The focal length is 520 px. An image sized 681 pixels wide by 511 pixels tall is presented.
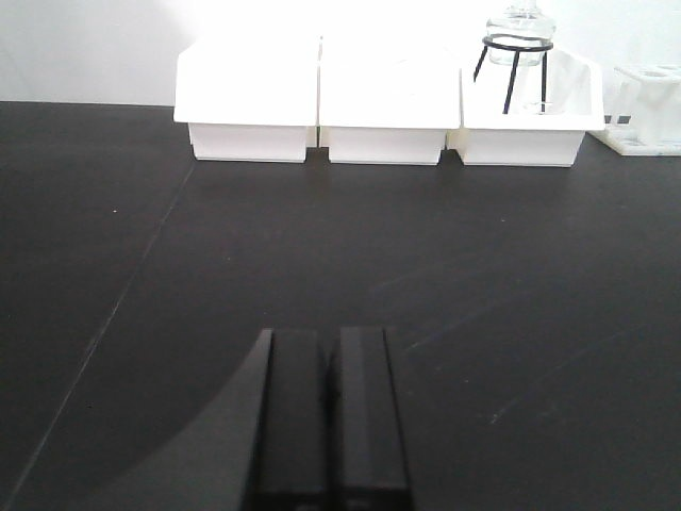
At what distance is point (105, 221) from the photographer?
47.9 cm

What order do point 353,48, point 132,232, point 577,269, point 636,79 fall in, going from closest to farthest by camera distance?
point 577,269 < point 132,232 < point 636,79 < point 353,48

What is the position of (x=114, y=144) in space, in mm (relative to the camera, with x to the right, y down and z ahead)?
(-263, -107, 646)

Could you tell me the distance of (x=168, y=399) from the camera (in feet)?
0.996

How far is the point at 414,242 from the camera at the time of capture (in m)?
0.465

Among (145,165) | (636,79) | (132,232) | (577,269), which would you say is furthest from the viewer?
(636,79)

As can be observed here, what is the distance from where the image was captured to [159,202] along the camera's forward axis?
20.37 inches

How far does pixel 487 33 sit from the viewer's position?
61.7 cm

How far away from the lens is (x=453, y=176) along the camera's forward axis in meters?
0.593

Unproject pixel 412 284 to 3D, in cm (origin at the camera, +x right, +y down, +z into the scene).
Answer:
(6.5, 4.2, 40.9)

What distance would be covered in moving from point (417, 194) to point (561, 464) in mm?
322

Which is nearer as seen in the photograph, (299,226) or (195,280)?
(195,280)

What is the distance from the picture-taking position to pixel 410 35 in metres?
0.741

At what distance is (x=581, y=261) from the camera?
0.445 meters

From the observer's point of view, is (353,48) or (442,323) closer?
(442,323)

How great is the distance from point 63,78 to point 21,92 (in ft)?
0.227

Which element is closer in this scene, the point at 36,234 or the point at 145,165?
the point at 36,234

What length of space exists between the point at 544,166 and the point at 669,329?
291mm

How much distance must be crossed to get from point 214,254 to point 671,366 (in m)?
0.338

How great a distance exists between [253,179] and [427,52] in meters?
0.287

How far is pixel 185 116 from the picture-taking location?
1.880 feet

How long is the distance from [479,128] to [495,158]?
2.09 inches

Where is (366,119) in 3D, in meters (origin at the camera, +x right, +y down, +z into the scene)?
(0.042, -0.123, 0.576)
